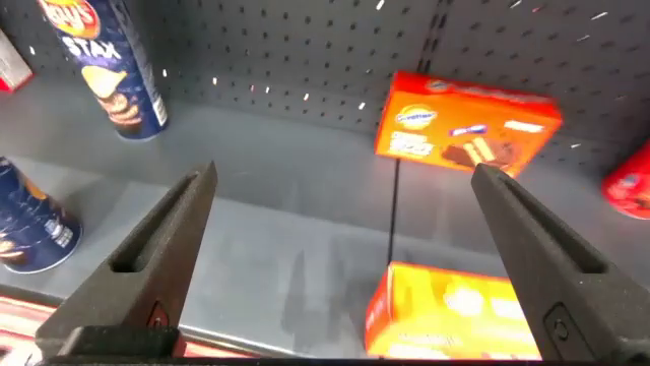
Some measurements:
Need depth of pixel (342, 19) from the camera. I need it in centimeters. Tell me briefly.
From the lens, pixel (342, 19) is about 39 centimeters away.
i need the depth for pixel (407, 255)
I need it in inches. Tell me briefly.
Looking through the camera, pixel (407, 255) is about 15 inches away.
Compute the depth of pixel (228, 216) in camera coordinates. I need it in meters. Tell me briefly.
Pixel (228, 216) is at a depth of 0.39 meters.
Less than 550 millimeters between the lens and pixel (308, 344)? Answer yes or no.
yes
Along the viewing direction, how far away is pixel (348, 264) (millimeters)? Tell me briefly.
Pixel (348, 264) appears at a camera distance of 356 millimeters.
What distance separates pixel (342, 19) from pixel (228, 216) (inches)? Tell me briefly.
In the real scene, pixel (342, 19) and pixel (228, 216) are separated by 10 inches, point to point.
